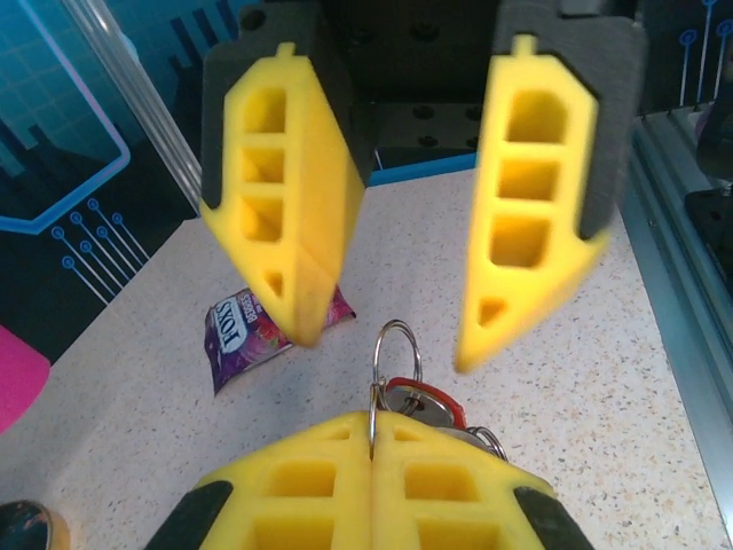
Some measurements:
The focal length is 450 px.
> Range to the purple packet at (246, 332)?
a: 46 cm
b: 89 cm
a
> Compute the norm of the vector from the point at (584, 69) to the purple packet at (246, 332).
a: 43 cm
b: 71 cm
a
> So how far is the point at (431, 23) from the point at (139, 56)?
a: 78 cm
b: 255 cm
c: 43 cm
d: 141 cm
a
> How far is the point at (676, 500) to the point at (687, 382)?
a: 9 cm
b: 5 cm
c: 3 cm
a
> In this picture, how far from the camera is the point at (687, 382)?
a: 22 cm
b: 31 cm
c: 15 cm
b
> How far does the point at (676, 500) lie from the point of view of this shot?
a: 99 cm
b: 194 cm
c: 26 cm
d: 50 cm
c
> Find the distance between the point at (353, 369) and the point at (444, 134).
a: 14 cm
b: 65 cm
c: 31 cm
c
